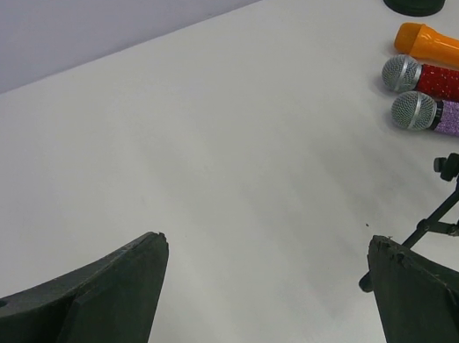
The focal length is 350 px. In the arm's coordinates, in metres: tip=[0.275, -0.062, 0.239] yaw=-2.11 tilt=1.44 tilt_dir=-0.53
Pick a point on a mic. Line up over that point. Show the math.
Mic: at (403, 74)
Going straight down, the gripper lands at: (277, 338)
Gap right in the picture ~ 0.176 m
Gap up in the picture ~ 0.331 m
Picture right, in the arm's axes = (cos(yaw), sin(yaw)) = (cos(-2.11), sin(-2.11)) = (-0.513, -0.858)
Picture up, in the arm's axes = (-sin(yaw), cos(yaw)) = (0.858, -0.513)
Move = gap right * picture right + gap up * picture up = 0.176 * (-0.513, -0.858) + 0.331 * (0.858, -0.513) = (0.194, -0.321) m
Goal = tip + move = (0.275, -0.062) + (0.194, -0.321) = (0.469, -0.383) m
Length of the move = sqrt(0.194**2 + (-0.321)**2) = 0.375 m
Lined up before the move (within 0.02 m)? 0.375 >= 0.02, so no
